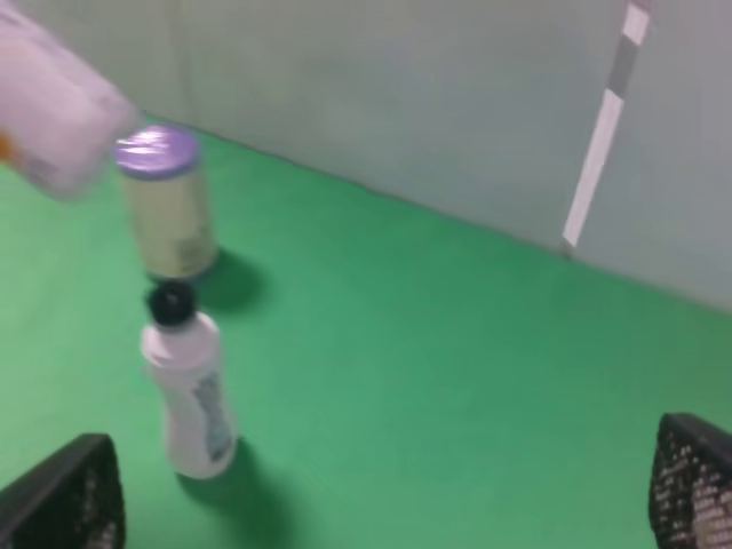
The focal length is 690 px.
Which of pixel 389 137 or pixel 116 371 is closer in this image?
pixel 116 371

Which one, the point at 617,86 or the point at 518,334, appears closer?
the point at 617,86

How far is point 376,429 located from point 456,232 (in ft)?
0.725

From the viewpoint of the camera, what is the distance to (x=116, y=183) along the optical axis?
64.8cm

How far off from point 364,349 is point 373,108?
0.212 metres

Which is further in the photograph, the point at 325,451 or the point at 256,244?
the point at 256,244

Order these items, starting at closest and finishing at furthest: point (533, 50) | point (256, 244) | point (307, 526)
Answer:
point (307, 526) → point (533, 50) → point (256, 244)

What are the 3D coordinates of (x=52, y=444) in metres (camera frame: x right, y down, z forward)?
(-0.205, 0.109, 0.457)

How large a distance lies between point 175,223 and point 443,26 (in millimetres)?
247

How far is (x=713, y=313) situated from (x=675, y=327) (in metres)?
0.038

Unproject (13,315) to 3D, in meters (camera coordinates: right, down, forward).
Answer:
(-0.268, 0.030, 0.531)

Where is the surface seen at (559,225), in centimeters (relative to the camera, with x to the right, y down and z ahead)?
(16.3, -4.3, 59.6)

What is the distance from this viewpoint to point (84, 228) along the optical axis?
1.980 feet

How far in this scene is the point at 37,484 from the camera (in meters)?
0.089

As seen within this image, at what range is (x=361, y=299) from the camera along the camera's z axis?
0.573m

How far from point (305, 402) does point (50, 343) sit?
0.632 feet

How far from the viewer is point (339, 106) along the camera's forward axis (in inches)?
24.45

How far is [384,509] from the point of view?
1.468 feet

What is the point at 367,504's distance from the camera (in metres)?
0.448

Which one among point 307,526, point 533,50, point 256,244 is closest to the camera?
point 307,526

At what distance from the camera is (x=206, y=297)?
560 millimetres

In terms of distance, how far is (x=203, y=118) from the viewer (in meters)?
0.704

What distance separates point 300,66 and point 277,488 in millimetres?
357
